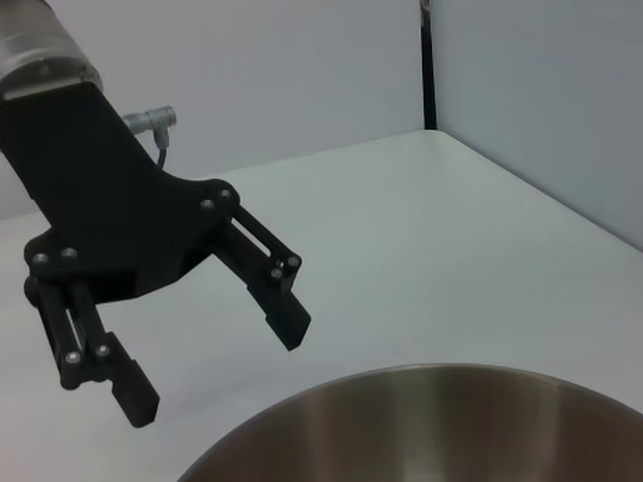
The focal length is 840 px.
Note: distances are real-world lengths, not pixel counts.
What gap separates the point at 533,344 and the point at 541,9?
1.030 ft

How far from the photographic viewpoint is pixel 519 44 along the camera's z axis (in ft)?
2.500

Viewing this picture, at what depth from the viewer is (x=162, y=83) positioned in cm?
84.4

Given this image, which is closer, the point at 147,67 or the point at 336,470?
the point at 336,470

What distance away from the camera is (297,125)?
2.993 ft

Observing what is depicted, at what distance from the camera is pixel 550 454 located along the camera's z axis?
0.354m

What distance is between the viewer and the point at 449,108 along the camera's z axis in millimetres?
927

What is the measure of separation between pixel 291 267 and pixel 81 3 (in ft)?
1.654

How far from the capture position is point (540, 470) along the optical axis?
14.04 inches

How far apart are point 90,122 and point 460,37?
0.576 metres

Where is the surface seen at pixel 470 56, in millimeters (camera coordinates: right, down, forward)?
(151, -187, 855)

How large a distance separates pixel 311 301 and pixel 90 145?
0.299m

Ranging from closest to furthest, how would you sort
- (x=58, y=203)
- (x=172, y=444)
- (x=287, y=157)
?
1. (x=58, y=203)
2. (x=172, y=444)
3. (x=287, y=157)

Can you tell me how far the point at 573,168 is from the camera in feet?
2.367

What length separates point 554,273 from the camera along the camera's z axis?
2.090ft

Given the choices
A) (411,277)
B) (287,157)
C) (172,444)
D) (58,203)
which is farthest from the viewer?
(287,157)

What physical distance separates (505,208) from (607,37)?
17.5cm

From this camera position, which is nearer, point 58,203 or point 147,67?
point 58,203

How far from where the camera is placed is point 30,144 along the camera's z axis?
359mm

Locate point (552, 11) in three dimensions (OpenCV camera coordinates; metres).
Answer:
(0.193, -0.191, 0.701)

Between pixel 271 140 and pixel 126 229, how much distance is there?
0.566 meters

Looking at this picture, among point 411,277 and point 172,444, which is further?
point 411,277

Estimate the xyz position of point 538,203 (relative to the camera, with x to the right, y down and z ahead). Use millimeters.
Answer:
(195, -34, 750)
